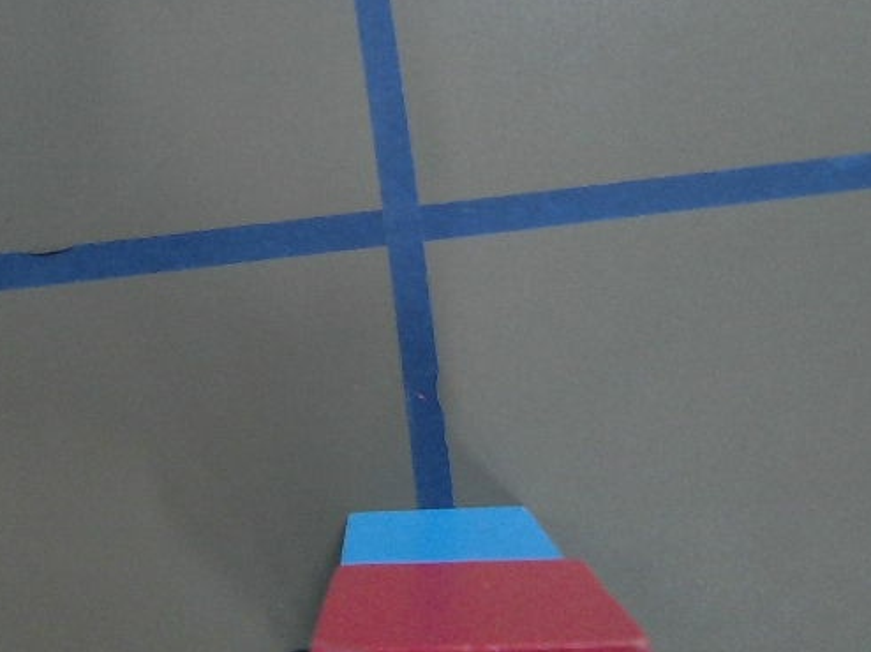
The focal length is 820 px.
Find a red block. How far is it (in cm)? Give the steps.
Pixel: (503, 612)
Edge pixels: (321, 613), (626, 613)
Size in the image = 626 − 321 = 305 px
True size ≈ 5.2 cm
Depth = focal length × true size / size in the image = 820 × 5.2 / 305 = 14.0 cm
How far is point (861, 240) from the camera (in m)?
0.226
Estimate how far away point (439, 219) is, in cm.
22.4
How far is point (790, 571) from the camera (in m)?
0.220
